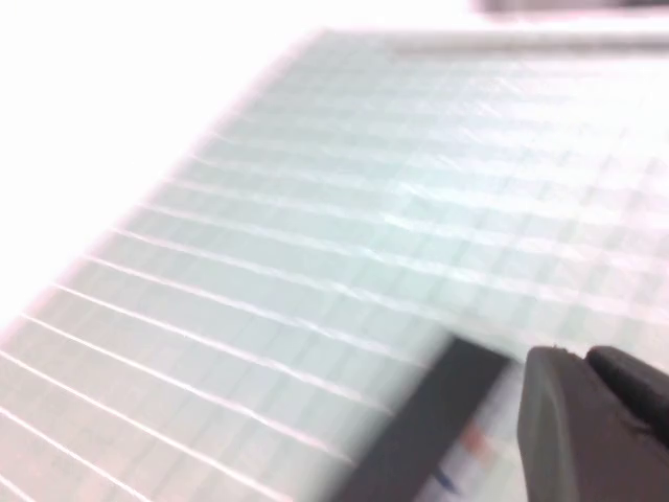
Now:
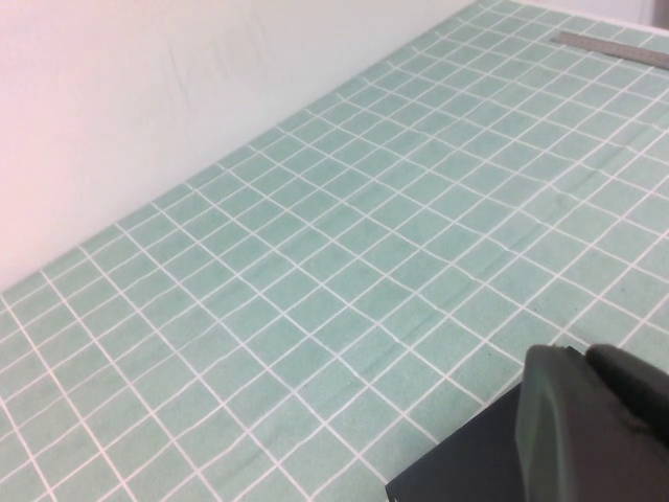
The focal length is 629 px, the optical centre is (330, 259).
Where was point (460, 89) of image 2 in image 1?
[304, 121]
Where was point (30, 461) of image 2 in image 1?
out of view
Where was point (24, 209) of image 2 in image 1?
out of view
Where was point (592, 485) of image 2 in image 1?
on the gripper
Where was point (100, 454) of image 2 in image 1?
out of view
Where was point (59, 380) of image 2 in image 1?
out of view
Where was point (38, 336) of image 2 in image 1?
out of view
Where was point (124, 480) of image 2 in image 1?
out of view
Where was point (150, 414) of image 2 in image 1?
out of view
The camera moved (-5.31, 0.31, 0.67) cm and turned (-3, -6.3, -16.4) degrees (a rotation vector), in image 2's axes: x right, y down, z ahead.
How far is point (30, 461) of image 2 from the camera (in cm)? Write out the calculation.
Same point in image 1: out of view, so can't triangulate
Depth by eye ≈ 52.9 cm
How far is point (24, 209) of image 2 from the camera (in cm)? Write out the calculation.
Same point in image 1: out of view, so can't triangulate
Depth by eye ≈ 68.2 cm
